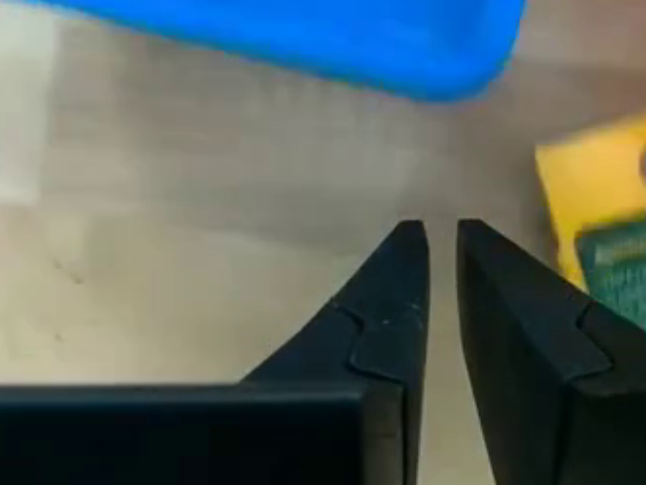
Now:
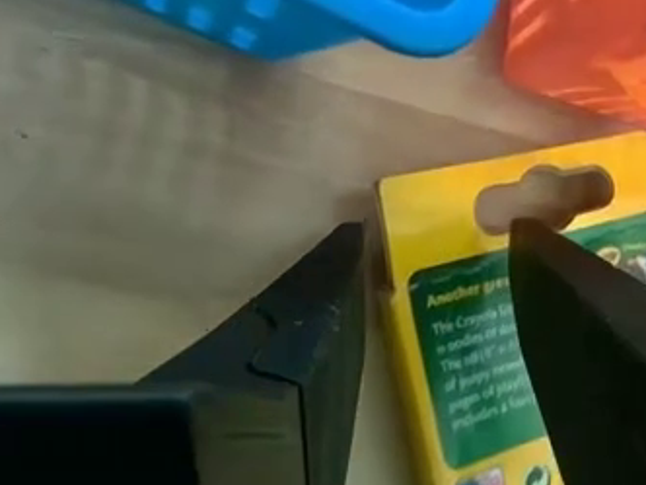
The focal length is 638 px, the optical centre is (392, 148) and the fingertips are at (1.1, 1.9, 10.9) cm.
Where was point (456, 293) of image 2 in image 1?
[624, 247]
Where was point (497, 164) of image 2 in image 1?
out of view
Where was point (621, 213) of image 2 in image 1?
out of view
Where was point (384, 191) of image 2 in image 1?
[539, 159]
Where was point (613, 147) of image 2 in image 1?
out of view
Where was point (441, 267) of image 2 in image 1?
[605, 227]
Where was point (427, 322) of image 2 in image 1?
[595, 278]
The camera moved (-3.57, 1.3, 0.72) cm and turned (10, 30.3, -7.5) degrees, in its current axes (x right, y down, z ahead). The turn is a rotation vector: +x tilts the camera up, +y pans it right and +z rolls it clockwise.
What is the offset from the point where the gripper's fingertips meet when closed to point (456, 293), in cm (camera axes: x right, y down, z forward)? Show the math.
Same point in image 1: (624, 247)
Lens distortion: small
Corrected for the turn = (624, 247) rotated by (-10, -30.3, 7.5) degrees = (256, 369)
Parallax in x = 256 - 456 = -200 px
Pixels from centre = 256 - 392 = -136 px
Depth = (focal length × move right - pixels from centre × move ahead) / parallax = (638 × (-3.57) - (-136) × 0.72) / (-200) = (-2277.66 - (-97.92)) / (-200) = -2179.74 / (-200) = 10.9 cm
Right of the camera = (x - centre x) × depth / focal length = (456 - 392) × 10.9 / 638 = 1.1 cm
Down from the camera = (y - centre y) × depth / focal length = (293 - 148) × 10.9 / 638 = 2.5 cm
Offset = (right, down, depth) - fingertips = (1.1, 2.5, 10.9) - (1.1, 1.9, 10.9) = (0.0, 0.6, 0.0) cm
Between the fingers? yes
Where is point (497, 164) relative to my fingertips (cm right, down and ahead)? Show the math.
Same point in image 1: out of view, so can't triangulate
Depth by eye ≈ 11.9 cm
Right of the camera = (x - centre x) × depth / focal length = (497 - 392) × 11.9 / 638 = 2.0 cm
Down from the camera = (y - centre y) × depth / focal length = (164 - 148) × 11.9 / 638 = 0.3 cm
Offset = (right, down, depth) - fingertips = (2.0, 0.3, 11.9) - (1.1, 1.9, 10.9) = (0.9, -1.6, 1.0) cm
Between the fingers? maybe
